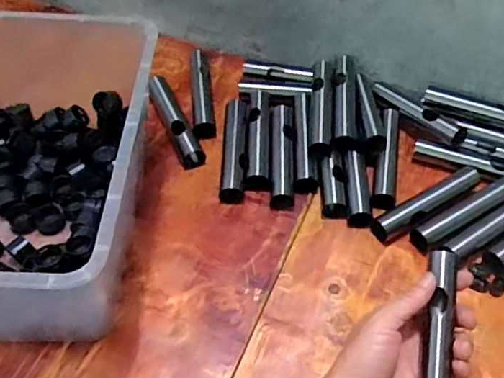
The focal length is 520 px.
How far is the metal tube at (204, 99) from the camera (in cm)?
64.7
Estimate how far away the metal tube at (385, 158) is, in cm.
59.7
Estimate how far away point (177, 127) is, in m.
0.60
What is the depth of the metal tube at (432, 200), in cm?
56.0
